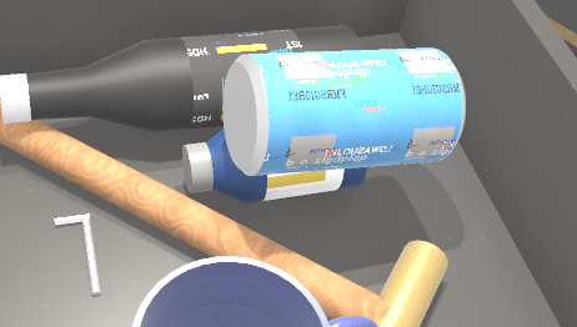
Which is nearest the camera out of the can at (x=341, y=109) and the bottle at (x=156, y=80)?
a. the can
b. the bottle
a. the can
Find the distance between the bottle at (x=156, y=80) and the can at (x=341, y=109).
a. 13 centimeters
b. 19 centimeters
a. 13 centimeters
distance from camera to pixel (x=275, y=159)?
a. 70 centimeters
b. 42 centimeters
b. 42 centimeters
